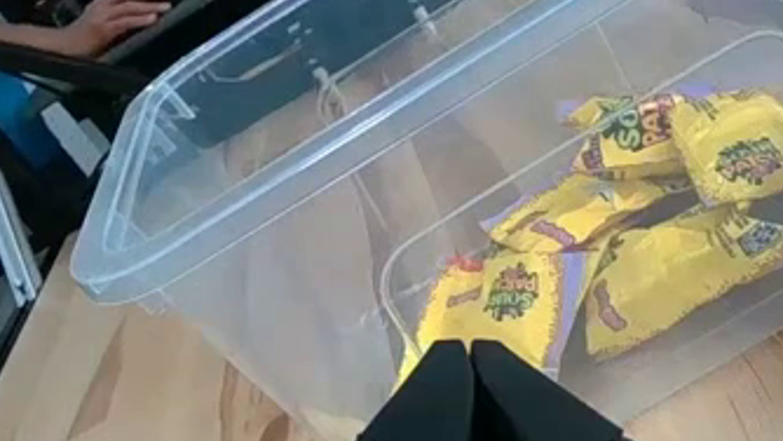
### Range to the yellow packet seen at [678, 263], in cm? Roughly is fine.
23 cm

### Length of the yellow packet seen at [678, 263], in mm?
57 mm

